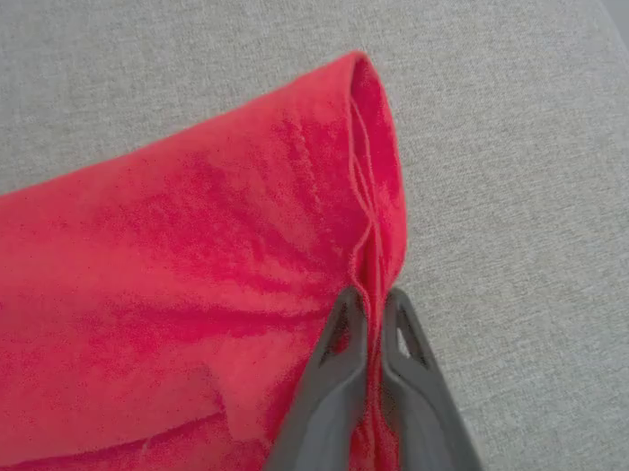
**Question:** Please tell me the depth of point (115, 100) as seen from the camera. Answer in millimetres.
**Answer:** Point (115, 100) sits about 194 mm away.

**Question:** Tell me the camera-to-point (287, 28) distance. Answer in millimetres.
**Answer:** Roughly 210 mm.

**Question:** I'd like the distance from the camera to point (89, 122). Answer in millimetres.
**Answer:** I'd estimate 191 mm.

